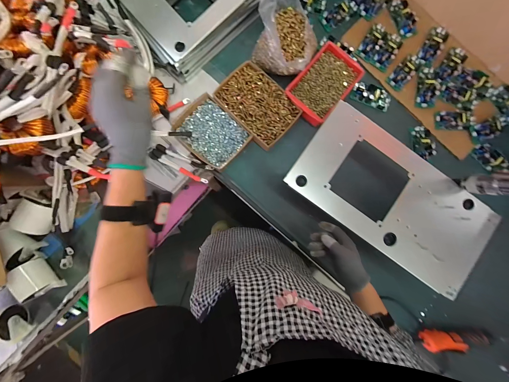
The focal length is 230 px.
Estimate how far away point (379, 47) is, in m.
0.654
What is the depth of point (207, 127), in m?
0.600
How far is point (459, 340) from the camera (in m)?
0.587
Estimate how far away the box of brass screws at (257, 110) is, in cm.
61.5
